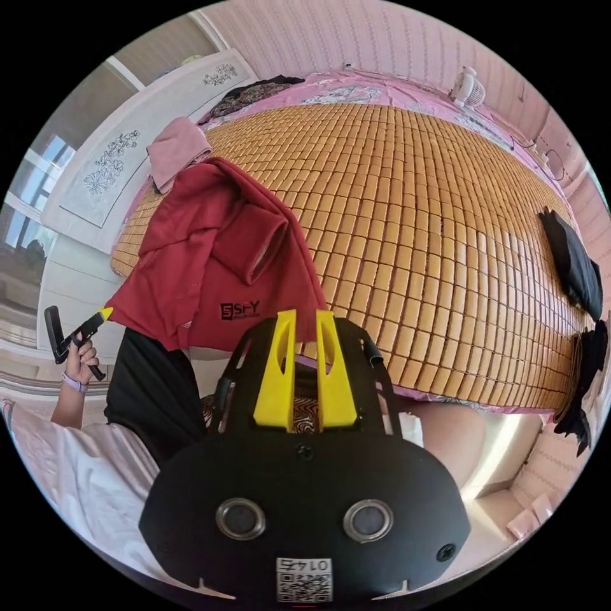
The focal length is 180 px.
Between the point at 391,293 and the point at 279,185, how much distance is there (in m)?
0.301

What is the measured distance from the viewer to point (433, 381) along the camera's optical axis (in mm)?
196

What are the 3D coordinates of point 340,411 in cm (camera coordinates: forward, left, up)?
(6.0, -1.3, -3.7)

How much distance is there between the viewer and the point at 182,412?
0.758 ft

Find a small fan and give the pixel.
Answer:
(468,89)

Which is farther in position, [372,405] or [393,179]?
[393,179]

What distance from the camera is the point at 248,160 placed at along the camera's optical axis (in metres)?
0.358

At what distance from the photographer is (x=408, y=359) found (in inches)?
8.22

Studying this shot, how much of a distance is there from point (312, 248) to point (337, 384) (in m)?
0.234

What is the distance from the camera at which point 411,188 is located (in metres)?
0.248

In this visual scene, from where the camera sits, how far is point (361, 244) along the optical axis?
249 mm

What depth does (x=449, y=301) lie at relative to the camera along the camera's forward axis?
0.204m

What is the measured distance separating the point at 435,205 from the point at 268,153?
0.412 metres

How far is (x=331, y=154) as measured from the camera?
0.303m

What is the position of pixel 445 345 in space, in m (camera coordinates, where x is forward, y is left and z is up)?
(0.197, -0.188, -0.045)

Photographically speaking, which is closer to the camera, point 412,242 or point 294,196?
point 412,242

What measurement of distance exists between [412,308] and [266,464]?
239 mm

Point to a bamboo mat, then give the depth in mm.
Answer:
(414, 222), 235 mm

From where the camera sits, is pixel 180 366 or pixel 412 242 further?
pixel 180 366
